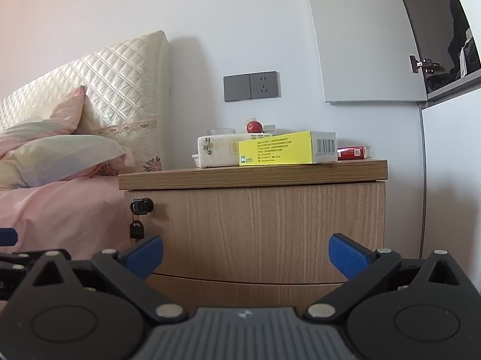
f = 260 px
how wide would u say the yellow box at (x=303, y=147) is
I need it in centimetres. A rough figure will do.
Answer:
4
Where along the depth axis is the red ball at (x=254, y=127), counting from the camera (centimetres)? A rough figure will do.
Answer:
51
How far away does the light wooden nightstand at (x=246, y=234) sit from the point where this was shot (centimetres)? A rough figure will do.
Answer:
35
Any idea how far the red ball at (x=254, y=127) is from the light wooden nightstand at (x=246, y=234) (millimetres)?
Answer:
237
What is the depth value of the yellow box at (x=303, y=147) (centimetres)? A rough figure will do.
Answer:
31
